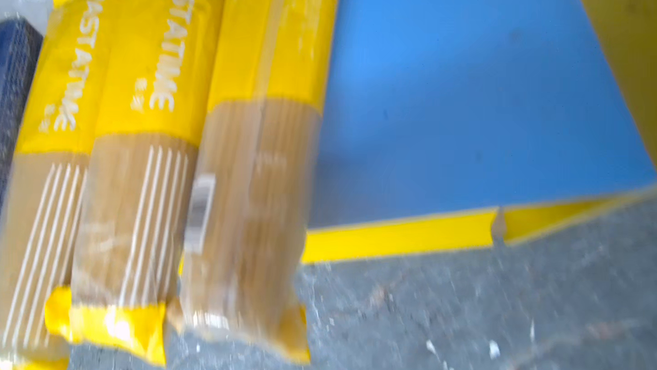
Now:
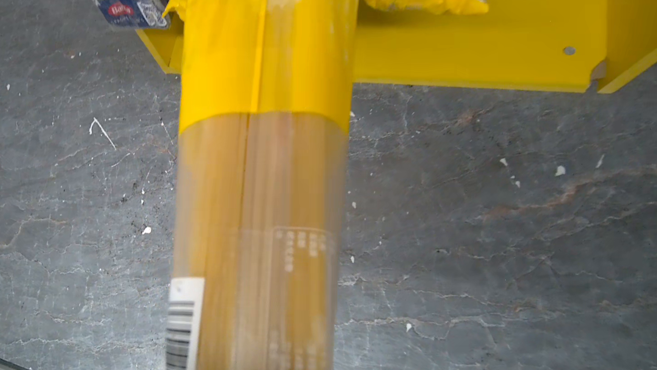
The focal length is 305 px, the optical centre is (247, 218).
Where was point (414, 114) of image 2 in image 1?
[323, 298]
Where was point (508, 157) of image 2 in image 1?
[434, 340]
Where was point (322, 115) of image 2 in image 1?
moved
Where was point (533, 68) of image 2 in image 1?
[430, 230]
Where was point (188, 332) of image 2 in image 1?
moved
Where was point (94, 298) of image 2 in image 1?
out of view
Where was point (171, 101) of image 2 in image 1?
hidden
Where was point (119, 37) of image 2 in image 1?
hidden
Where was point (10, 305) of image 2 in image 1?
out of view
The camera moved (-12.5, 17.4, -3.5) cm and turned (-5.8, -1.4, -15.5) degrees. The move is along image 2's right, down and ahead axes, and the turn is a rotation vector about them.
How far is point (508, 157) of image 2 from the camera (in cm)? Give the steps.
Match in image 1: (434, 340)
Lens distortion: small, but non-square pixels can throw off triangulation
Depth by eye ≈ 31.3 cm
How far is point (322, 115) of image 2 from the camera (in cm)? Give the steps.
Match in image 1: it moved, so can't triangulate
Depth by eye ≈ 7.8 cm
